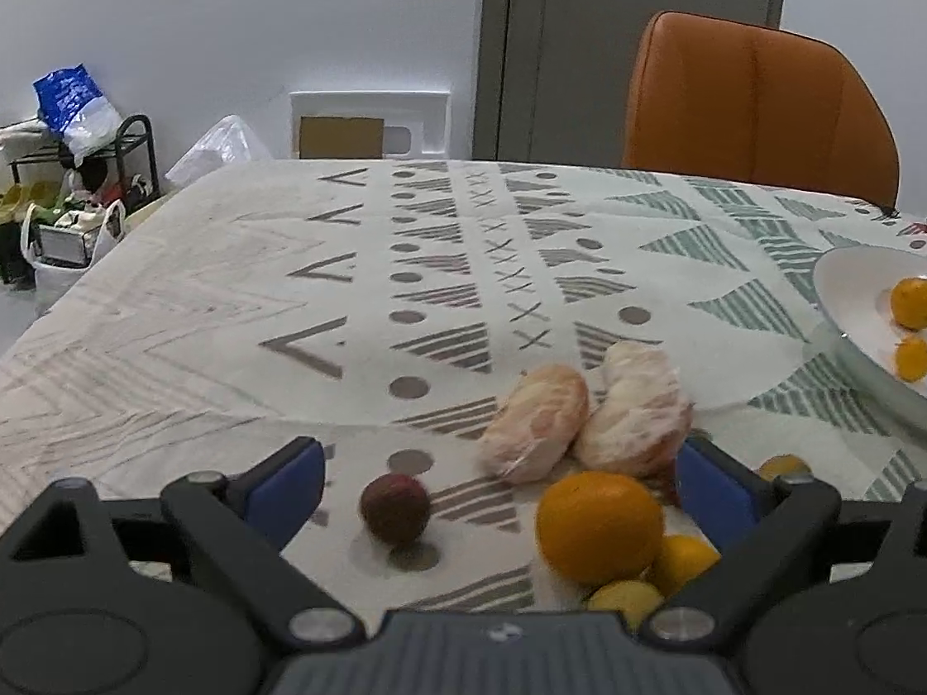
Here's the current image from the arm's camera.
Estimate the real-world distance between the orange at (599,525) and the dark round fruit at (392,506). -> Roughly 7.0 cm
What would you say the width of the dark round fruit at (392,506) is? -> Roughly 2.5 cm
